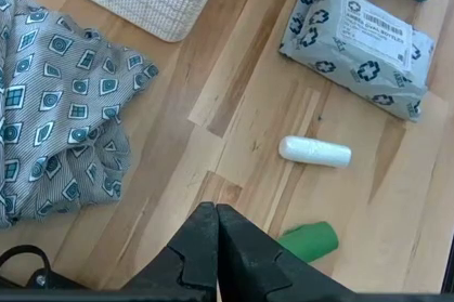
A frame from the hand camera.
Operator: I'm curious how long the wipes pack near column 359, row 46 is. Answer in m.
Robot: roughly 0.178 m
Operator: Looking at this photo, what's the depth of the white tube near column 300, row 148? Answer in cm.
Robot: roughly 38.3 cm
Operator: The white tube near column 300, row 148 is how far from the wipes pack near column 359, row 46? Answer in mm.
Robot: roughly 138 mm
